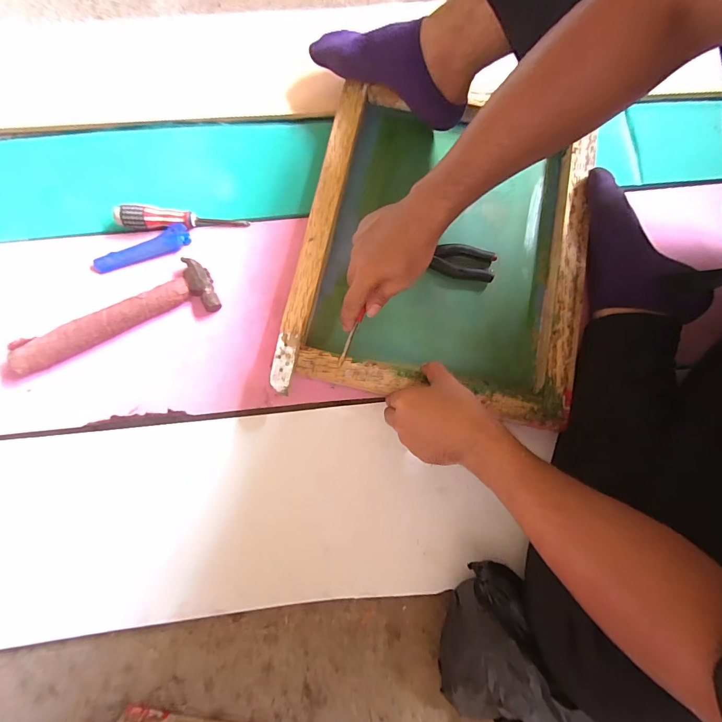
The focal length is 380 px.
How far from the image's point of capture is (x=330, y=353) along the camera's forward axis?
18.93 inches

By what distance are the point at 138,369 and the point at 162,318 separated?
0.243 ft

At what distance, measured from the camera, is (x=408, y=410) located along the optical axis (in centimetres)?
40.9

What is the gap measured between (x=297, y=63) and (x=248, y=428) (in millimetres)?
662

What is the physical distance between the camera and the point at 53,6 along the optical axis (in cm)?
62.4

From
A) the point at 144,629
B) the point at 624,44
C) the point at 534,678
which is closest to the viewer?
the point at 624,44

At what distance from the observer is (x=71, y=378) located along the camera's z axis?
497mm

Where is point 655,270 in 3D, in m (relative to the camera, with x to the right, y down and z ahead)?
(0.369, -0.113, 0.477)

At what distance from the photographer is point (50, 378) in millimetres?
495

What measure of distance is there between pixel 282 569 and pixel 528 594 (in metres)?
0.29

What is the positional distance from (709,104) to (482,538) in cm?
71.1

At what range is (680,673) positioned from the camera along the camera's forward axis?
26.1 cm

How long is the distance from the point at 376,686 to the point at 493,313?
19.50 inches

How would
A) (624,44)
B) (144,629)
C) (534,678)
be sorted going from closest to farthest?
1. (624,44)
2. (534,678)
3. (144,629)

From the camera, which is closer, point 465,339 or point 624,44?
point 624,44

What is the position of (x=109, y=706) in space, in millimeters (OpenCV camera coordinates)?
(-289, 396, 437)

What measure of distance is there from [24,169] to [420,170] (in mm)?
562

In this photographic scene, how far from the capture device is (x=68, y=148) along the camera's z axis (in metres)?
0.54

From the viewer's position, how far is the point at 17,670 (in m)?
0.44

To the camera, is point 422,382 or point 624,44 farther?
point 422,382

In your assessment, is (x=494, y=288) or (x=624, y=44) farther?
(x=494, y=288)

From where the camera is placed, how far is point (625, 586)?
28.9cm

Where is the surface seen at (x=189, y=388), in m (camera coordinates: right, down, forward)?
(-0.226, 0.037, 0.503)
